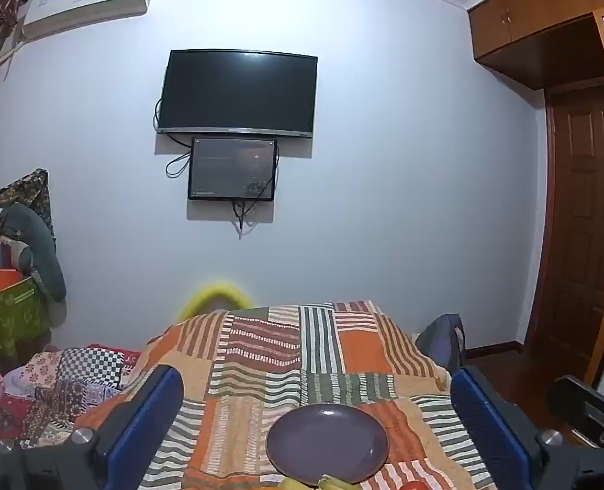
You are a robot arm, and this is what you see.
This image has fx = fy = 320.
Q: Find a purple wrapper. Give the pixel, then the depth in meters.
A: There isn't a purple wrapper in this view.
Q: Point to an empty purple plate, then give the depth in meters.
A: 327,441, 0.44 metres
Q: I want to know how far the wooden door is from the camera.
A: The distance between the lens and the wooden door is 1.46 metres.
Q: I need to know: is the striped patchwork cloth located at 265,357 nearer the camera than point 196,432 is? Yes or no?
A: No
